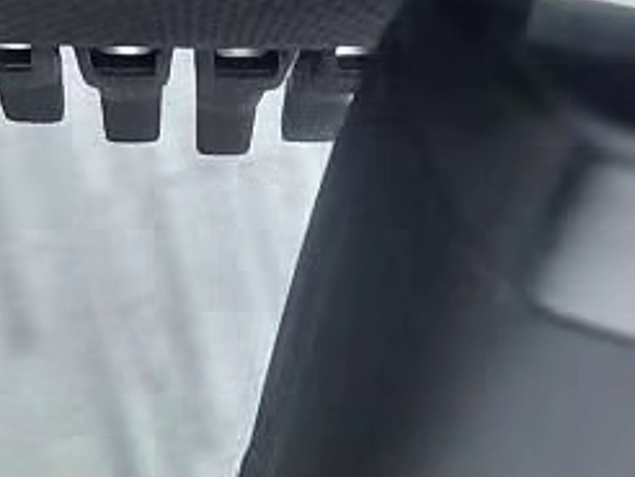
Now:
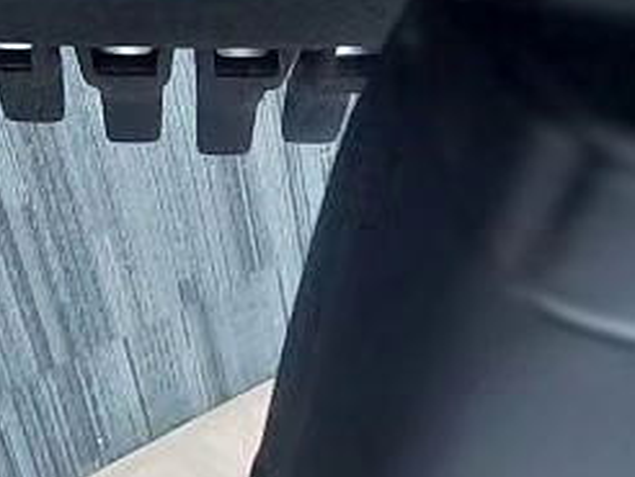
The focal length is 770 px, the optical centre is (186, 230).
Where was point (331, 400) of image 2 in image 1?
on the gripper
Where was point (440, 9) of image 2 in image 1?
on the gripper
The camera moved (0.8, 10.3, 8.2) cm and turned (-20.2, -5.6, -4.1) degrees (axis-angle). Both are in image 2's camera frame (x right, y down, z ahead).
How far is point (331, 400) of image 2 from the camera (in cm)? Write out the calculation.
In image 1: it moves with the camera, so can't triangulate
Depth: about 5.8 cm
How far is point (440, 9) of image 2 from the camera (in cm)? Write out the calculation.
In image 1: it moves with the camera, so can't triangulate
Depth: about 5.2 cm
